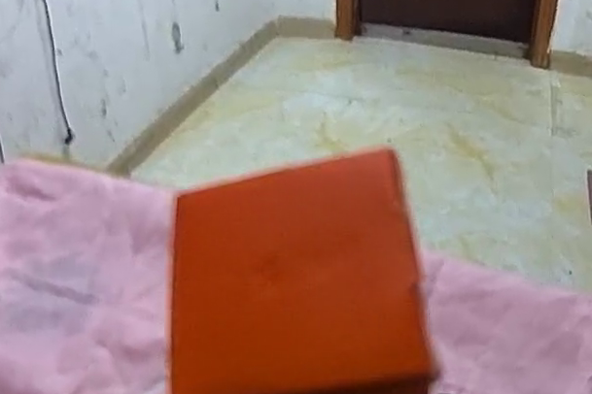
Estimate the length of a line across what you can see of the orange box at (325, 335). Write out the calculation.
Physical size: about 2.7 cm
Endpoints: (171, 359), (424, 320)
Apparent size = sqrt((424 - 171)^2 + (359 - 320)^2) = 256 px
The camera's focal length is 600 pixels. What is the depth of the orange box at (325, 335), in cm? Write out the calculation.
Distance = focal length * physical size / apparent size = 600 * 2.7 / 256 = 6.3 cm
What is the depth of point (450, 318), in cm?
21.3
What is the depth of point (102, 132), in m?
1.492
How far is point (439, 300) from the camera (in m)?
0.218
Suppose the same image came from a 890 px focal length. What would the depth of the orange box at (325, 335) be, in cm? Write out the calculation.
Distance = focal length * physical size / apparent size = 890 * 2.7 / 256 = 9.4 cm
